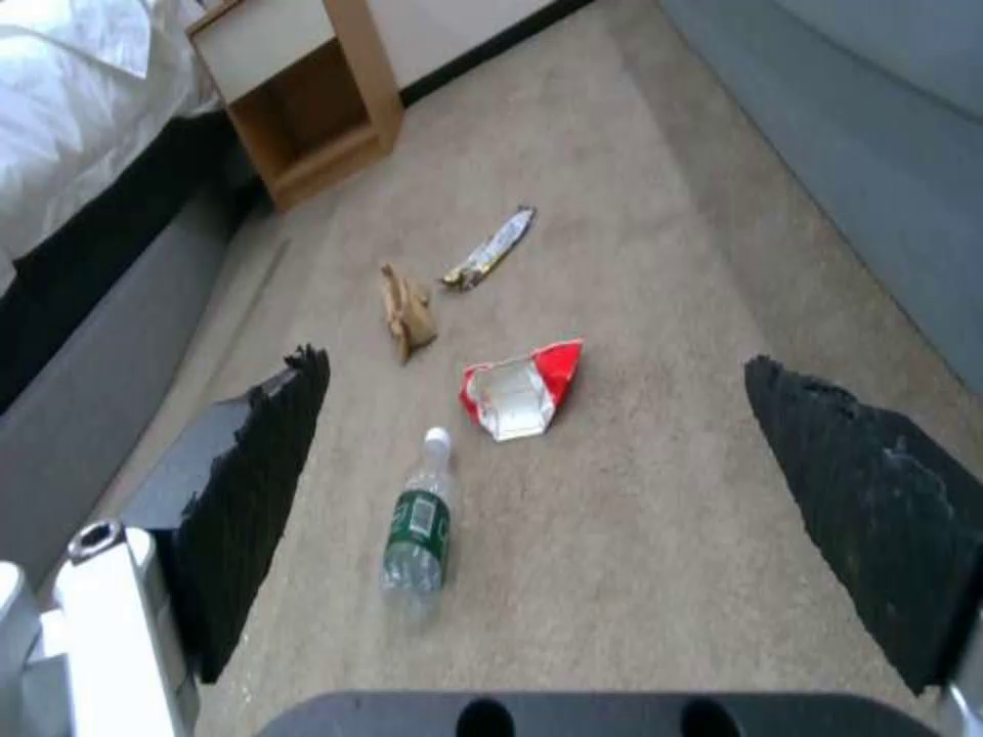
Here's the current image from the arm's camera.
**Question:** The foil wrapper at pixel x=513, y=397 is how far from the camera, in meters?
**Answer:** About 0.594 m from the camera.

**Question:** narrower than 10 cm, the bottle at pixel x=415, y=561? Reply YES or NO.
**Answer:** YES

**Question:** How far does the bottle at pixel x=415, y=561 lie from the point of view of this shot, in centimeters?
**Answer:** Estimated at 48.5 cm.

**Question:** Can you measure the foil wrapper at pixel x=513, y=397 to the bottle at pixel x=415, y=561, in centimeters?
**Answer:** approx 18.7 cm

